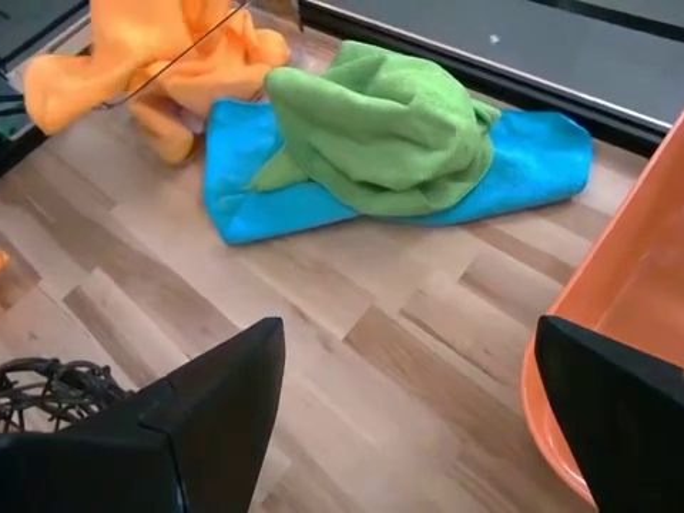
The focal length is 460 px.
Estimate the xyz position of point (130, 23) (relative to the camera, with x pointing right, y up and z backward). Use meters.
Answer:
(-0.193, 0.214, -0.438)

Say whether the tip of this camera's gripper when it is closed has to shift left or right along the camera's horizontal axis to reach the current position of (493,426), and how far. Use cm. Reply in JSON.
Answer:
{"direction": "right", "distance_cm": 8.5}

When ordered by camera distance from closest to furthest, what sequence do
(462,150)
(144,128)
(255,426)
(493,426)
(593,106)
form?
(255,426), (493,426), (462,150), (593,106), (144,128)

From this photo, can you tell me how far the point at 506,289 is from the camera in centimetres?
35.1

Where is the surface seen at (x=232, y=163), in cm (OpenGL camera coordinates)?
(-10.9, 9.4, -47.7)

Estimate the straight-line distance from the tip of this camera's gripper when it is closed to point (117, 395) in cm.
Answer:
22.8

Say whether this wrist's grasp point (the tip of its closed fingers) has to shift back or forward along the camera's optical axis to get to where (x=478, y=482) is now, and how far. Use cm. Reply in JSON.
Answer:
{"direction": "forward", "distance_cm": 18.6}

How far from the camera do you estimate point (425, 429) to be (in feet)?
1.044

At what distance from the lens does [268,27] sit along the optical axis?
59.4 centimetres

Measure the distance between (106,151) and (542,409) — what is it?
1.766ft

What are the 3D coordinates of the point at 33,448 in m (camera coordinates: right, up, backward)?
(-0.025, -0.016, -0.039)

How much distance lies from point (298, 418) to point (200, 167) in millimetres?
290

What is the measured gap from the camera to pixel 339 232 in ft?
1.365

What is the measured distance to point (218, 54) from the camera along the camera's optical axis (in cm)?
48.7

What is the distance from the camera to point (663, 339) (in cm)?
30.0

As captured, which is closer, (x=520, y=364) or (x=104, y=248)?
(x=520, y=364)

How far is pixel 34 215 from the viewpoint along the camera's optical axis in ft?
1.730

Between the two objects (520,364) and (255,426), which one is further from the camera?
(520,364)

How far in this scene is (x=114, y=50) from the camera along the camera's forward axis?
0.454 meters

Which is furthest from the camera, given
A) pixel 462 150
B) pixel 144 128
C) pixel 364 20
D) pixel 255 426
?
pixel 364 20

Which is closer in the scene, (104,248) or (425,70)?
(425,70)

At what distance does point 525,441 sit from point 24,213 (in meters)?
0.553

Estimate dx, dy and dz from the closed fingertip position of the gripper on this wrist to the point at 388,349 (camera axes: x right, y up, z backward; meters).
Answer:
(0.018, -0.052, -0.244)

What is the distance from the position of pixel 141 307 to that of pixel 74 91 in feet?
0.689

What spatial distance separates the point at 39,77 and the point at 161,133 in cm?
11.3

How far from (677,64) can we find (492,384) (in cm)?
174.0

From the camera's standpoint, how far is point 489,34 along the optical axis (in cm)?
178.6
